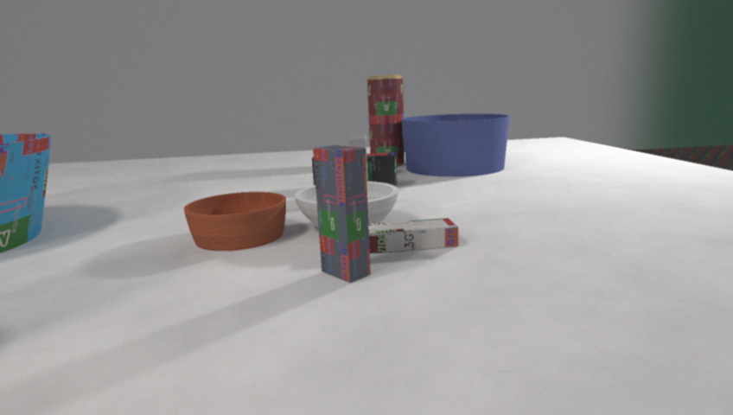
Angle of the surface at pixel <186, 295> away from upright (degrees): 90°
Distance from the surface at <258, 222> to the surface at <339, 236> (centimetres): 10 centimeters
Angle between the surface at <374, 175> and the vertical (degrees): 0°
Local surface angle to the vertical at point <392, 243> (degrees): 0°
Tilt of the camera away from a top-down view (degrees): 76°
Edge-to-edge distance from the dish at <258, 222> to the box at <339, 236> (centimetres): 7 centimeters
